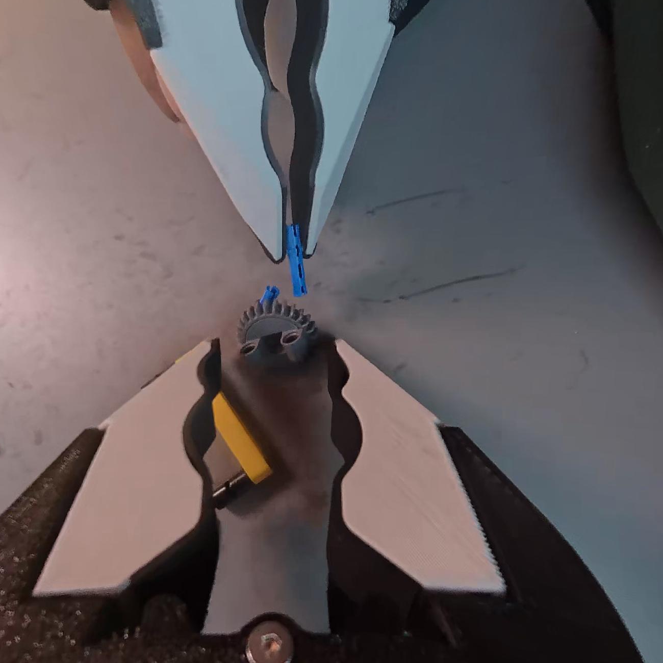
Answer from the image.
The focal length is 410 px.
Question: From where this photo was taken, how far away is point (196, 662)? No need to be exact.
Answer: Close to 0.04 m.

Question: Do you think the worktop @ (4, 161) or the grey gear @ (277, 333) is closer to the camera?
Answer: The grey gear, by the look of it.

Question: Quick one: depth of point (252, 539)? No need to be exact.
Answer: Point (252, 539) sits about 0.14 m away.

